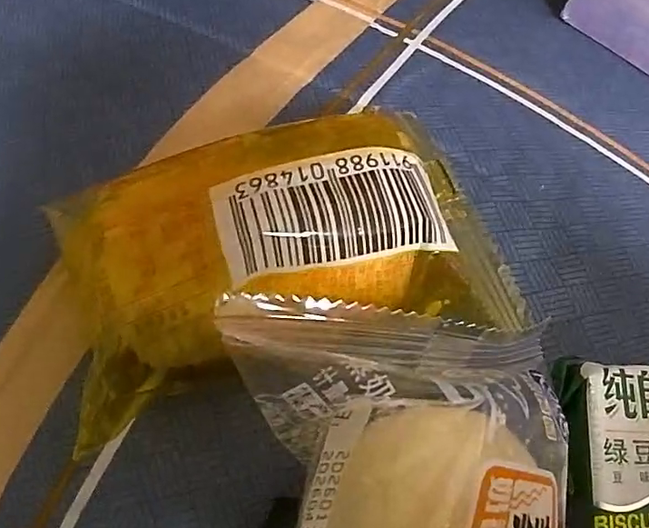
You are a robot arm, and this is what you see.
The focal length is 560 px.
camera to point column 648, row 36 distance pls
Give it in inches. No need to be exact. Answer in a sentence.
The camera sees point column 648, row 36 at a depth of 9 inches.
Measure the straight-line distance from point column 85, row 387 to point column 608, row 405. Give it in inches. No need to be exact. Answer in a sentence.
Point column 85, row 387 and point column 608, row 405 sit about 5 inches from each other.
Between point column 648, row 36 and point column 392, row 25, what's the distance in inches? No need to be exact. Answer in a sentence.
Point column 648, row 36 and point column 392, row 25 sit about 5 inches from each other.
Point column 554, row 84 is how far from the camera in inches? No need to be exact. Answer in a sentence.
As far as I can tell, point column 554, row 84 is 8 inches from the camera.
